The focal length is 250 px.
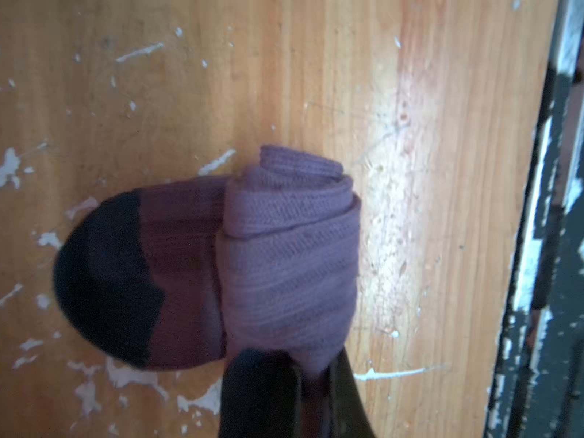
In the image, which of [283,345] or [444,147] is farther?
[444,147]

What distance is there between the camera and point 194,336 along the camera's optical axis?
116 millimetres

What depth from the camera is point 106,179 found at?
113mm

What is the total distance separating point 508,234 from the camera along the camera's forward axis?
113 mm

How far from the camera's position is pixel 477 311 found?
121 mm

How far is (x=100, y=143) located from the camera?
11.1 centimetres

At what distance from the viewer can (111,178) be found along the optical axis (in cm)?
11.3

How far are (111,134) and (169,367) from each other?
10.1 centimetres

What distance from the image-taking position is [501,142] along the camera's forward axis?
4.17 inches

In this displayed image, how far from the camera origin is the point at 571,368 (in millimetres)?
129

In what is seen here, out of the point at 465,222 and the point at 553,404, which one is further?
the point at 553,404

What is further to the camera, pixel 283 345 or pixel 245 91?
pixel 245 91

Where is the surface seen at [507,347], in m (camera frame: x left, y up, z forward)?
(-0.119, -0.066, 0.128)

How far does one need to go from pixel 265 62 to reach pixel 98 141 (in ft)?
0.26

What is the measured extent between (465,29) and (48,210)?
0.646 feet

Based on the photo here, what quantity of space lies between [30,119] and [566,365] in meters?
0.29

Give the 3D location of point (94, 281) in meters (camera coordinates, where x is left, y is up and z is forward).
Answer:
(0.084, -0.025, 0.113)
